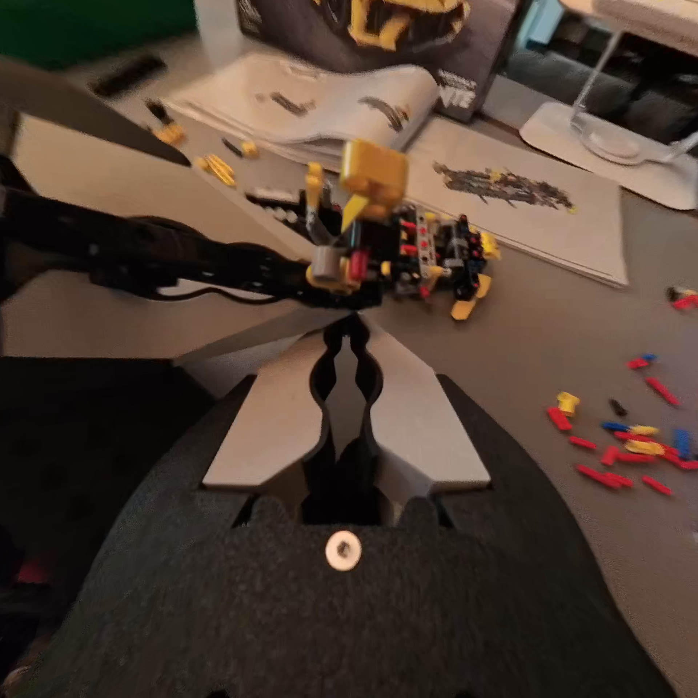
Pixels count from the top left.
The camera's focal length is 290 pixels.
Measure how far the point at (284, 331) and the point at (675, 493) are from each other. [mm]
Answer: 263 millimeters
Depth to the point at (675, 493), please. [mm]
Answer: 186 millimeters
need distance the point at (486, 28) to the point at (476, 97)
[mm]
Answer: 60 millimeters
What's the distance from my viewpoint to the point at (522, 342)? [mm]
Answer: 232 millimeters
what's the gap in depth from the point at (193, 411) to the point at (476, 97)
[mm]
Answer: 210 millimeters
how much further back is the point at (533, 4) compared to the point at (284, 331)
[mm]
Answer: 2307 millimeters
